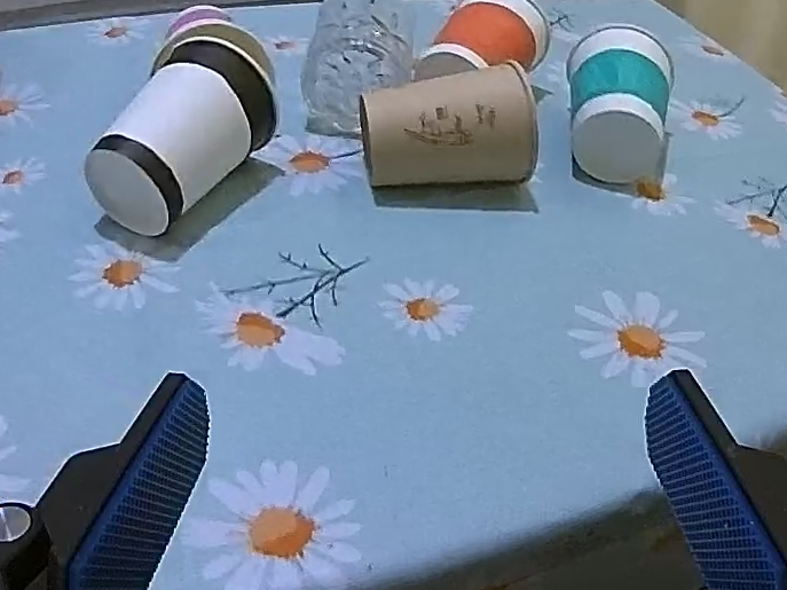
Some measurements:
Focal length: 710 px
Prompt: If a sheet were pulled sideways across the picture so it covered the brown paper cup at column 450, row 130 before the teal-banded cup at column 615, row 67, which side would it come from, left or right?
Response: left

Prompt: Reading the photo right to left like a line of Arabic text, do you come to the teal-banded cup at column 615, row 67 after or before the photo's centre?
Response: before

